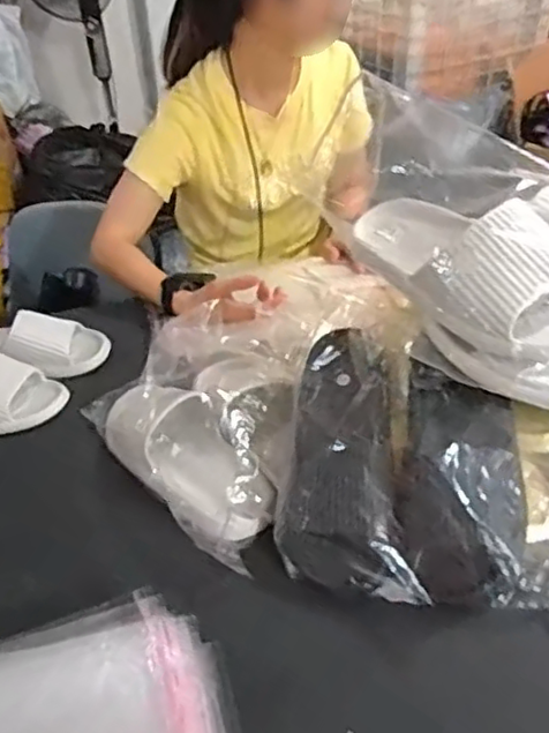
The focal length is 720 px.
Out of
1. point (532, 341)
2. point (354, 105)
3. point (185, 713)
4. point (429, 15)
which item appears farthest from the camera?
point (429, 15)

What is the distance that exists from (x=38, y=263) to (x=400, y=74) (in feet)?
5.023

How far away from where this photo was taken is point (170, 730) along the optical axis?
522 mm

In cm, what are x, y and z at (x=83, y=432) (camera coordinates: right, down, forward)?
(-23.8, 8.2, 88.2)

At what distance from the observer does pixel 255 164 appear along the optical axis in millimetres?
1275

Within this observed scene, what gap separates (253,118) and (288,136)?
8.5 centimetres

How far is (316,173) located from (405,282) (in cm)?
72.8

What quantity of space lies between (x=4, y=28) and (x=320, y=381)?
2.300m

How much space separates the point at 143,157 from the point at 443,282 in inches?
27.64

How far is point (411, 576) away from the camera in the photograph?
64.7cm

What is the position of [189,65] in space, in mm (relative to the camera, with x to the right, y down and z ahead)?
(-141, -492, 1220)

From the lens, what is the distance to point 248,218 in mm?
1302

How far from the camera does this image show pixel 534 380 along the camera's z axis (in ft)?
1.963

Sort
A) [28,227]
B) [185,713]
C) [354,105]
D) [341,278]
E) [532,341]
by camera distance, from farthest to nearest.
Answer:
[28,227], [354,105], [341,278], [532,341], [185,713]

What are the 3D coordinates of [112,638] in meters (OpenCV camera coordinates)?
(-0.132, 0.222, 0.567)

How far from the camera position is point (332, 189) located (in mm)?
1422

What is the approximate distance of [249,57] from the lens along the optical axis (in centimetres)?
119.0

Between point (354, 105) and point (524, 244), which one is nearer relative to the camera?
point (524, 244)

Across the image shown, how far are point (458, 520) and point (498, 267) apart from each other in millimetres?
218

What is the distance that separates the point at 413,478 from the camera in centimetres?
64.6

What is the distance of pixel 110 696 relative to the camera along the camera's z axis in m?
0.540

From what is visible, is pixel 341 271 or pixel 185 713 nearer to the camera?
pixel 185 713

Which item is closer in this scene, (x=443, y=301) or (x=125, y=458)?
(x=443, y=301)
